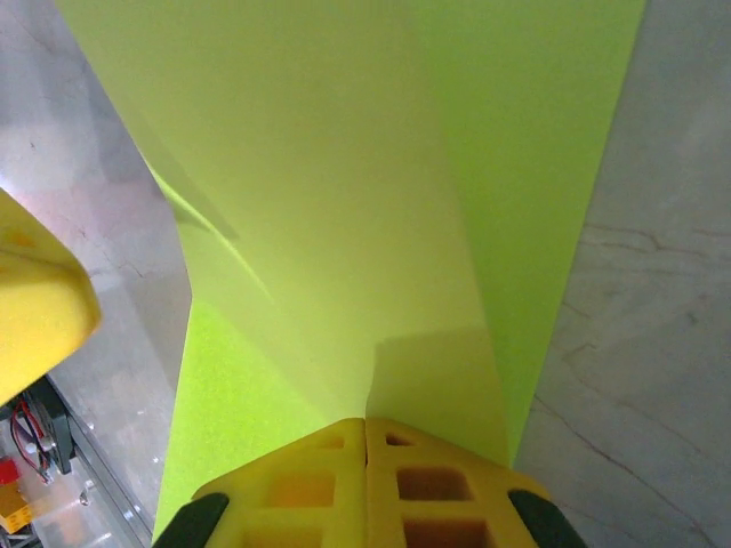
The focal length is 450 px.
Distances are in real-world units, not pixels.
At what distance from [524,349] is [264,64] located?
0.066 metres

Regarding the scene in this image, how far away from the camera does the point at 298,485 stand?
0.071 m

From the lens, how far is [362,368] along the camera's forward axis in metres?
0.087

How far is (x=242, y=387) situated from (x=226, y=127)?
2.61 inches

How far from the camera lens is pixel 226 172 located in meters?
0.098

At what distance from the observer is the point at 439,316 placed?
0.072 meters

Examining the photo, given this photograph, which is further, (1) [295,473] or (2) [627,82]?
(1) [295,473]

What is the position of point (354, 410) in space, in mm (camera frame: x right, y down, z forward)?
(-1, 28, 93)

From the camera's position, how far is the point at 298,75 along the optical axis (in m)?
0.077

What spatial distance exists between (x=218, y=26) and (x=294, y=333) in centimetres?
6.4

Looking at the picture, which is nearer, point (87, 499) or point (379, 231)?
point (379, 231)

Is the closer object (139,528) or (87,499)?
(139,528)

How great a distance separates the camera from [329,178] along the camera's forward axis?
0.259ft

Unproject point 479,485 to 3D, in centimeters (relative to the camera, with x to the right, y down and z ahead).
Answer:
(1.7, 3.0, 6.5)

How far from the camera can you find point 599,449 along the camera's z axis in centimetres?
6.1

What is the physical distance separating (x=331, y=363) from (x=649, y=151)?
67 millimetres

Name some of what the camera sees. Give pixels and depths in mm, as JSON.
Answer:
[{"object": "paper", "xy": [376, 171], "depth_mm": 72}]

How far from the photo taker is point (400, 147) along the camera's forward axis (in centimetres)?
6.8
